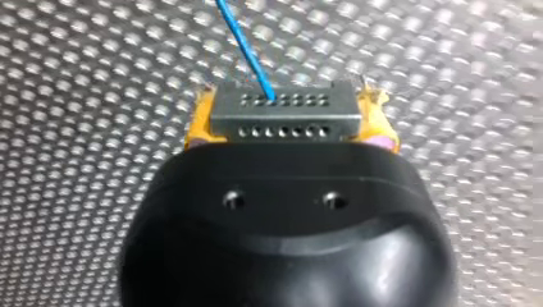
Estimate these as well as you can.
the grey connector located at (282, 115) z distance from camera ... 4.6 inches
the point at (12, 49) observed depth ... 12.7 inches
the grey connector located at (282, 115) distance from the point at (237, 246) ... 2.2 inches
